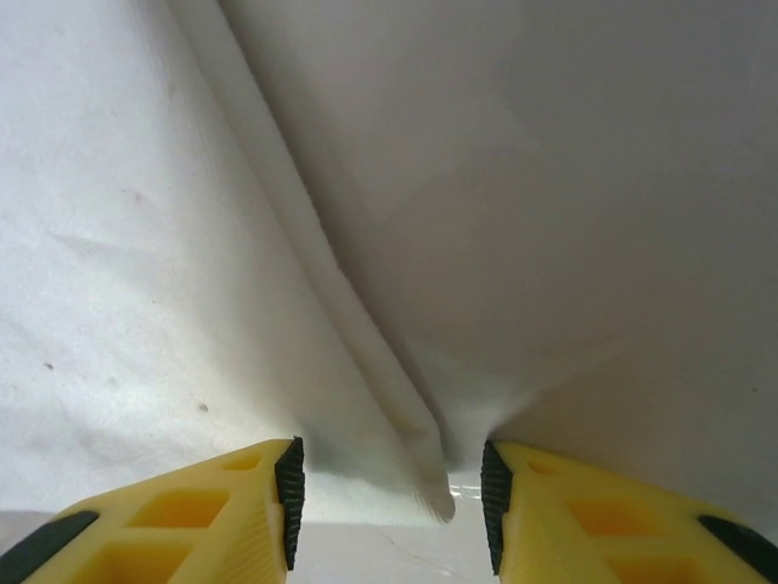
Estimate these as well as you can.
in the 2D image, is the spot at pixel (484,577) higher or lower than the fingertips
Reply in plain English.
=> The spot at pixel (484,577) is lower in the 2D image.
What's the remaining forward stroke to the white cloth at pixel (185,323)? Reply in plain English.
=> The approach-axis offset between the TCP and the white cloth at pixel (185,323) is 0.019 m.
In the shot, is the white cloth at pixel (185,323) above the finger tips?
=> Yes.
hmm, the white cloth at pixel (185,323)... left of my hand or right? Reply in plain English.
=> To center on the white cloth at pixel (185,323), the arm must translate left.
